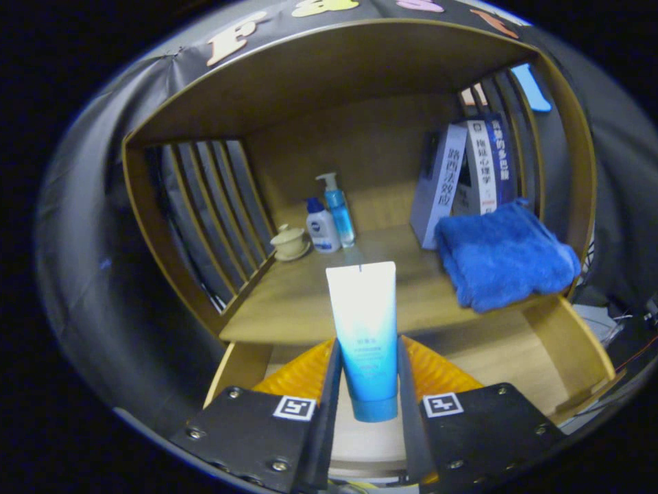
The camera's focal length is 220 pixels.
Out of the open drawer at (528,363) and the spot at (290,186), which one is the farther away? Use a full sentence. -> Between the open drawer at (528,363) and the spot at (290,186), the more distant from the lens is the spot at (290,186).
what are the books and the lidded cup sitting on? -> a wooden shelf
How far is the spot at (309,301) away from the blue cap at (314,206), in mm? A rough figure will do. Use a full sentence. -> distance from the spot at (309,301) to the blue cap at (314,206) is roughly 224 mm
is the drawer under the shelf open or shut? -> open
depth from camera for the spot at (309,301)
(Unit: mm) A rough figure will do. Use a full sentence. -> The depth of the spot at (309,301) is 346 mm.
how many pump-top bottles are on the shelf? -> There is one pump-top bottle.
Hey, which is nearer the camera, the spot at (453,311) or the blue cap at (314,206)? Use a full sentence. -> Comparing the spot at (453,311) with the blue cap at (314,206), the nearer to the camera is the spot at (453,311).
